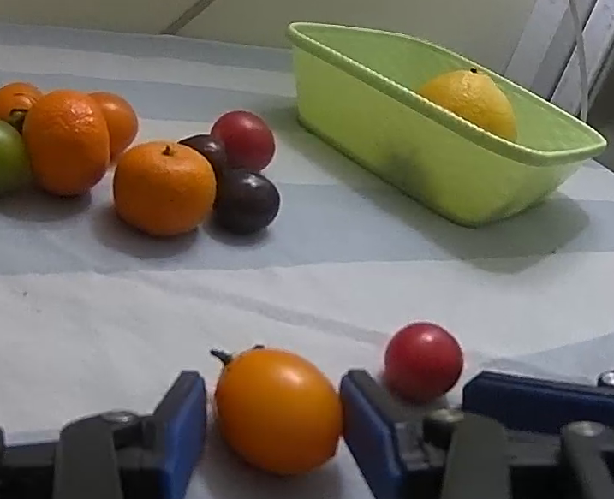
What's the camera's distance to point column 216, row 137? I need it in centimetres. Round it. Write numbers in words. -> twenty-six centimetres
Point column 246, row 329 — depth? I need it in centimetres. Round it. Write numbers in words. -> twenty centimetres
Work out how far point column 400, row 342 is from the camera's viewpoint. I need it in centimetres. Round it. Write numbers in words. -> nineteen centimetres
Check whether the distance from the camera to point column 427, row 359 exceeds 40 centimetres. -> no
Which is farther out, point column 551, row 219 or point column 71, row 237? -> point column 551, row 219
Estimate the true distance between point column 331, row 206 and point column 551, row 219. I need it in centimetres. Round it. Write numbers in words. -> sixteen centimetres
